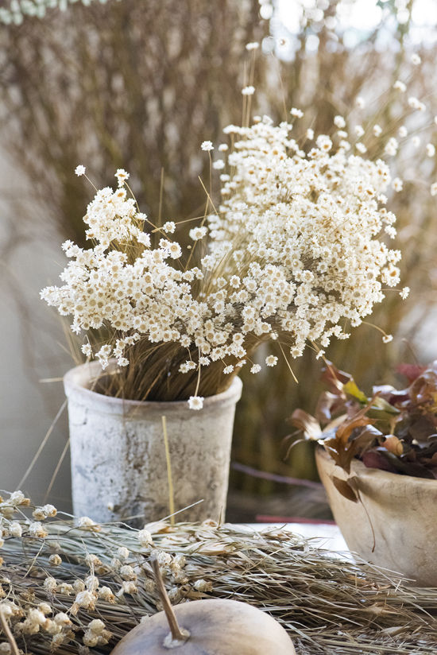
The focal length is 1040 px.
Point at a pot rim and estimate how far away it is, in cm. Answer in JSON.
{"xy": [117, 405], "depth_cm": 87.0}
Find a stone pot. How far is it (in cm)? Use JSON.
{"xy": [141, 457], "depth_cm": 88.7}
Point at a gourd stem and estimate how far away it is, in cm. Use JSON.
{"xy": [168, 605], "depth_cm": 66.5}
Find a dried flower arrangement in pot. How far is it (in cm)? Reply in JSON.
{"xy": [216, 297], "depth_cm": 80.2}
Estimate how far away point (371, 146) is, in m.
1.085
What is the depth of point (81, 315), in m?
0.776
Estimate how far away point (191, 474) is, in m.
0.910
